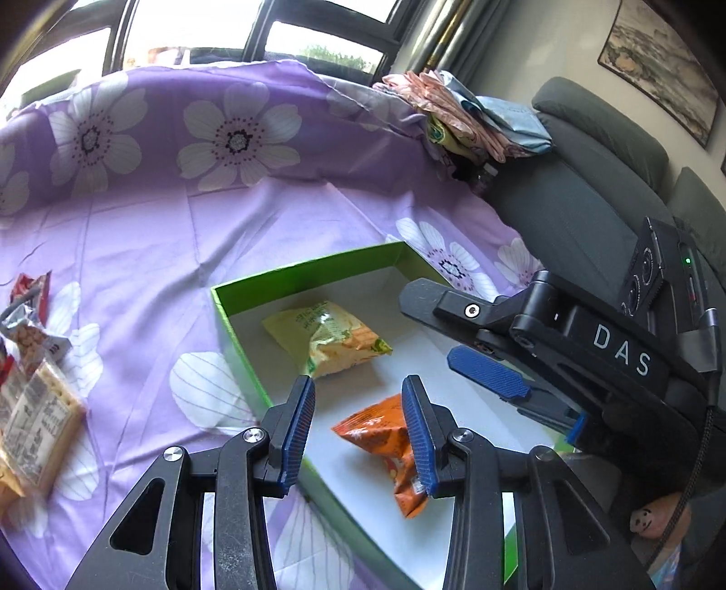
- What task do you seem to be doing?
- I seem to be moving small packaged items into or out of a box.
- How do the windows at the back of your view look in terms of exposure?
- They are very bright and mostly overexposed.
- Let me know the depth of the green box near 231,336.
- around 152 mm
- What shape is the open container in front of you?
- It is a shallow rectangular box.
